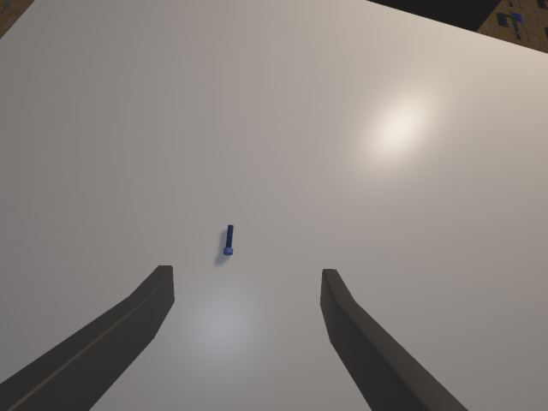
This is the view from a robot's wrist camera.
Question: Give me the depth of point <431, 172>. [m]
Answer: 0.260 m.

Question: How far is the bolt @ <229, 241> from me, looking through this camera? [m]
Answer: 0.204 m.

Question: What distance is point <8, 5> from the camera at? [m]
Answer: 1.371 m.

Question: Compute the norm of the vector from point <407, 329> to the bolt @ <229, 241>. [m]
Answer: 0.128 m.

Question: If I'm looking through this camera, how far away is point <407, 329>? [m]
Answer: 0.203 m.

